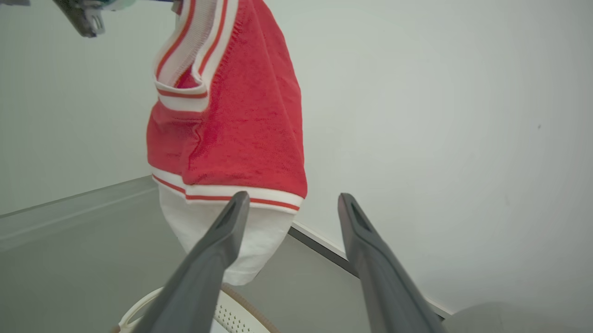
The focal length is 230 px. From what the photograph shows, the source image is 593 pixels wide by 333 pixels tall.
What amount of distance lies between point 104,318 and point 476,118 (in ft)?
3.23

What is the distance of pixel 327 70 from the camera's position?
0.65 meters

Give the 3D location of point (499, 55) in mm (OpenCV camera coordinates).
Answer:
(418, -265, 438)

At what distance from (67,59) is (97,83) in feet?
0.28

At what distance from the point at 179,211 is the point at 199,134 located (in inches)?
2.62

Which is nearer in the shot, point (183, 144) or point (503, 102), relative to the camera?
point (183, 144)

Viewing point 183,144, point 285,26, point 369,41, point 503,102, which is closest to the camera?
point 183,144

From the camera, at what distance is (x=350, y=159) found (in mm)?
682

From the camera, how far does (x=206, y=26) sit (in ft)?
0.49

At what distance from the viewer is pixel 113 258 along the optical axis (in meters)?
0.67

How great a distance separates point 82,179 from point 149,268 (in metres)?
0.37

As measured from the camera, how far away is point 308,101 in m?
0.70

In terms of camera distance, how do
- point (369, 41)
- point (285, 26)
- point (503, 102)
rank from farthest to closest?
point (285, 26)
point (369, 41)
point (503, 102)

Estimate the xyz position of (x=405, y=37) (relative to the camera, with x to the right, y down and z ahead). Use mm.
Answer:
(259, -349, 522)

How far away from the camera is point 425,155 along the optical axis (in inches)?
22.32

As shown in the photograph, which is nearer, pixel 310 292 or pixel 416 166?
pixel 416 166

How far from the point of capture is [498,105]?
0.46 m

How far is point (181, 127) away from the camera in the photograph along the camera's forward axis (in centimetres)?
15.8

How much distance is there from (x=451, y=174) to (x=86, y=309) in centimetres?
96.0

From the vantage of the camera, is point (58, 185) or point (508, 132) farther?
point (58, 185)

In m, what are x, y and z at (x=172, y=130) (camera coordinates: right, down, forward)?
(-0.088, -0.038, 0.160)

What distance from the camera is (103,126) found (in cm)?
69.2

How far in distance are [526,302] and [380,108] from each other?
0.61 meters
